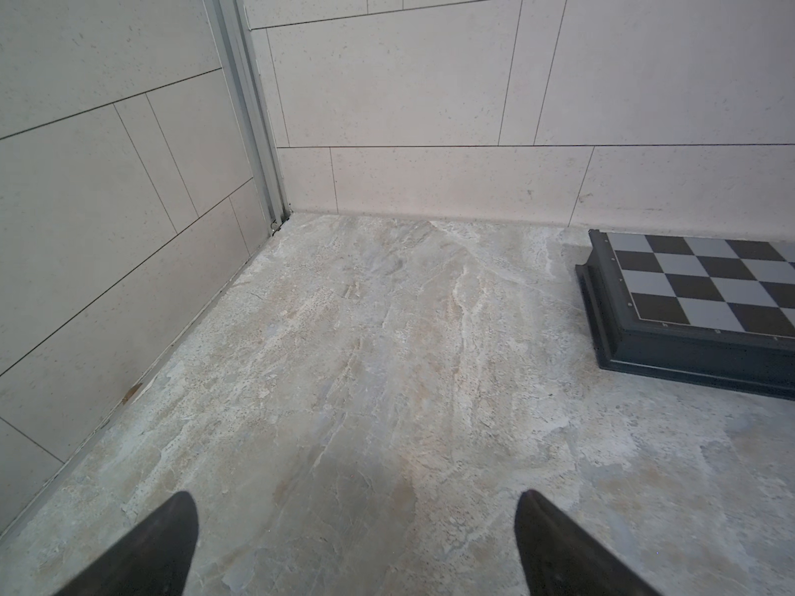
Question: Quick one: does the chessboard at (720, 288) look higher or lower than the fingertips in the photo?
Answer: higher

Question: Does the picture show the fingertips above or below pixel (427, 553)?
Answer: above

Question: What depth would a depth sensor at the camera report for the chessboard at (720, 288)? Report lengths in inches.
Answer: 9.2 inches

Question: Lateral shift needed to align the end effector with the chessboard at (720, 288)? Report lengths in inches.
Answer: 10.1 inches right

